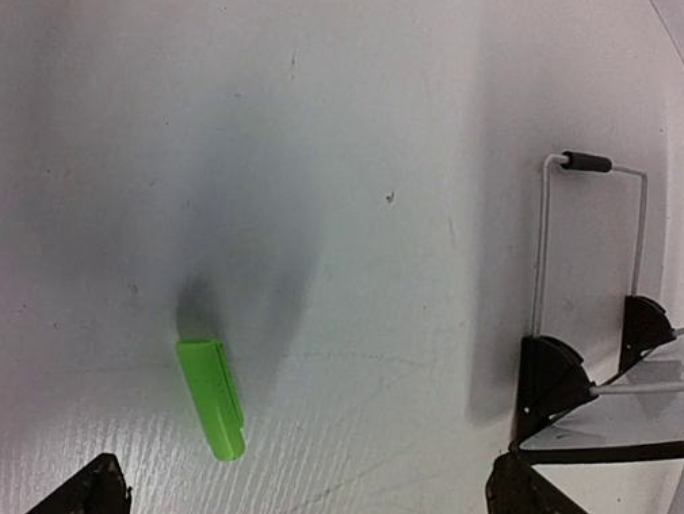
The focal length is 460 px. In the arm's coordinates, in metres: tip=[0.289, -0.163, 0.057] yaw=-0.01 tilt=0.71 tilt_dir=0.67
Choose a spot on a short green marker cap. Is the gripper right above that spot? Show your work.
Short green marker cap: pixel (207, 376)
Spot straight below the gripper: (223, 409)
Offset right in the picture ≈ -0.005 m
Offset up in the picture ≈ 0.011 m
Picture right, in the arm's axes = (cos(yaw), sin(yaw)) = (cos(-0.01), sin(-0.01)) = (1.000, -0.010)
Picture up, in the arm's axes = (-sin(yaw), cos(yaw)) = (0.010, 1.000)
Move = offset right · picture right + offset up · picture up = -0.005 · (1.000, -0.010) + 0.011 · (0.010, 1.000) = (-0.005, 0.011) m
New position = tip + move = (0.289, -0.163) + (-0.005, 0.011) = (0.284, -0.152) m
Length of the move = √((-0.005)² + 0.011²) = 0.012 m
Lined up (within 0.02 m)? 0.012 < 0.02, so yes
